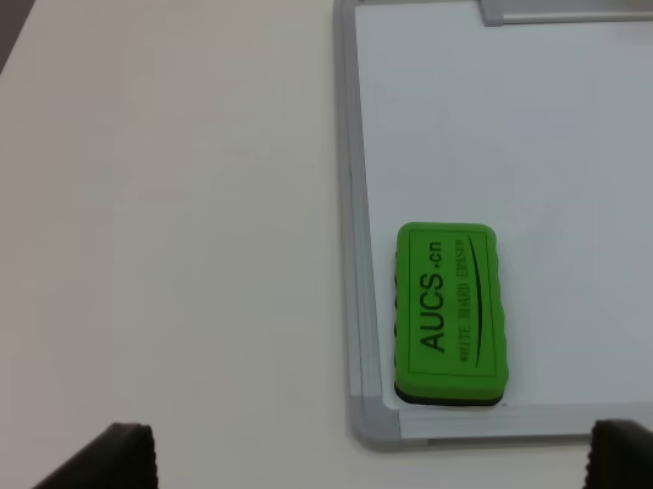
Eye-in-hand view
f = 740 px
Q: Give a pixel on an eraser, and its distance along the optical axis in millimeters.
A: (448,314), 401 mm
